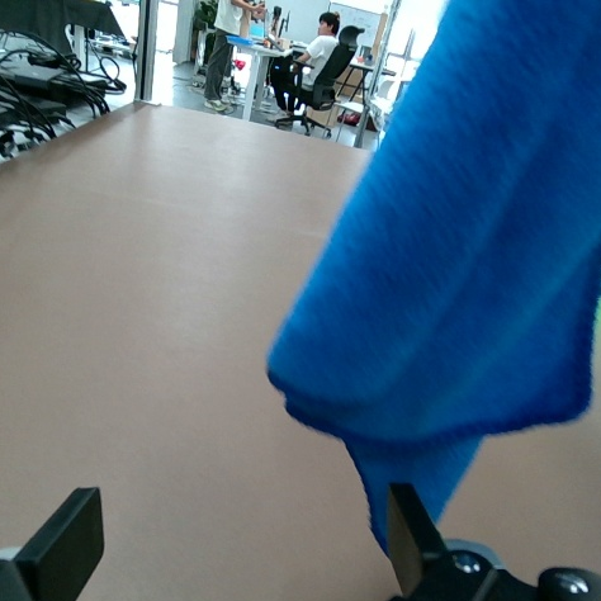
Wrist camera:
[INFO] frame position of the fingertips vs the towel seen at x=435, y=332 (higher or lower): Lower.
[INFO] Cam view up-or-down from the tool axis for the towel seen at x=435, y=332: Up.
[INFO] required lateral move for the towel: Right.
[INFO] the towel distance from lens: 13.7 cm.
